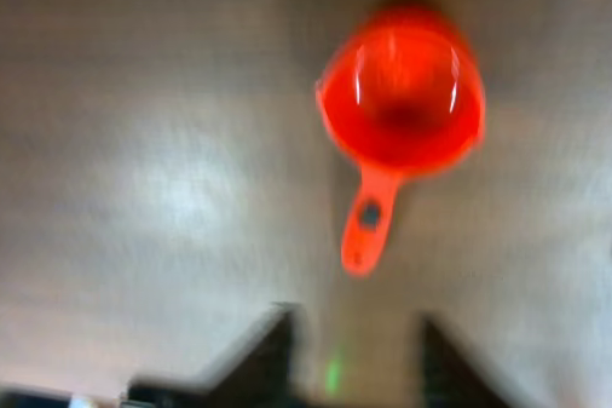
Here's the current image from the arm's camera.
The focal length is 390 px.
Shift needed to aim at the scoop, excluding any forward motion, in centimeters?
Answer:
Jog 1.6 centimetres to the right and 3.6 centimetres up.
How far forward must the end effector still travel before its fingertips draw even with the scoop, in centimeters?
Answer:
Approximately 9.6 centimetres.
